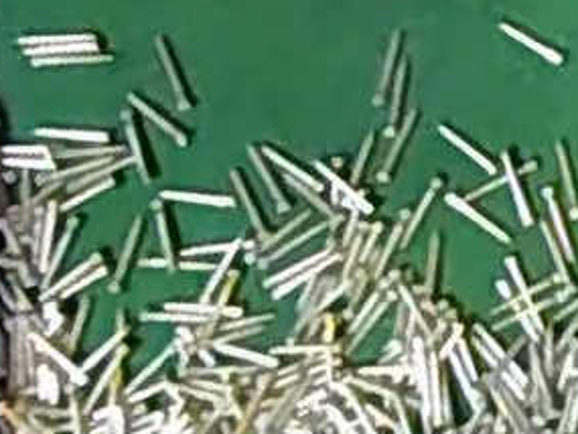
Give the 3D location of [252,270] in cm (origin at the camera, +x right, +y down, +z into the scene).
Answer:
(-0.5, 0.8, 23.4)

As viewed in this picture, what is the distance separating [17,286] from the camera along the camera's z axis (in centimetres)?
23.8

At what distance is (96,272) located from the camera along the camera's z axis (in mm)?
238

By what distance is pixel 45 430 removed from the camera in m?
0.234

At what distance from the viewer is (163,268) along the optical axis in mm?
237

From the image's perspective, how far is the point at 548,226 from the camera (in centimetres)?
23.0

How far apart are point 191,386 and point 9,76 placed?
57 millimetres

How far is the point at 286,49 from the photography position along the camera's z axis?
24.0 cm

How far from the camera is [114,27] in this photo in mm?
244

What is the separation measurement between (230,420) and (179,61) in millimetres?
56

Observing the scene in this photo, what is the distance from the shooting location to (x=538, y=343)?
227mm

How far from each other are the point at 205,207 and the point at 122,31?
3.1 cm

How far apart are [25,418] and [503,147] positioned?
82 mm

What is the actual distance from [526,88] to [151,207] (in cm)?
6.0

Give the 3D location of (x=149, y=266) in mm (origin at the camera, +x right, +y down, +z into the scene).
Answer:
(-21, 7, 237)

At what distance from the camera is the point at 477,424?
22.6cm

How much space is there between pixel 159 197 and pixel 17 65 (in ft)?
0.101

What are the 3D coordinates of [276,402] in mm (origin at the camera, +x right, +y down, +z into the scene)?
(-2, 27, 230)
